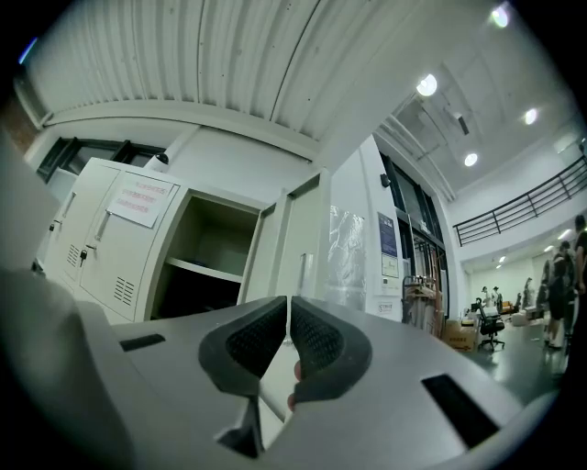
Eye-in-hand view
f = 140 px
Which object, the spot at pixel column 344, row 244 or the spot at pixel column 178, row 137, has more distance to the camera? spot at pixel column 178, row 137
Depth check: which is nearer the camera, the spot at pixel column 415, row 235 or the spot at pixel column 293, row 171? spot at pixel column 293, row 171
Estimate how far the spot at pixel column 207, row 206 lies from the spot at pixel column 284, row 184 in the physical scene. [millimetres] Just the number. 731
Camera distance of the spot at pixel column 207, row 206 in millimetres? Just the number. 439
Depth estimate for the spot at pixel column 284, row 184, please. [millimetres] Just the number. 1071
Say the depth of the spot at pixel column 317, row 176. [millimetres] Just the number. 255
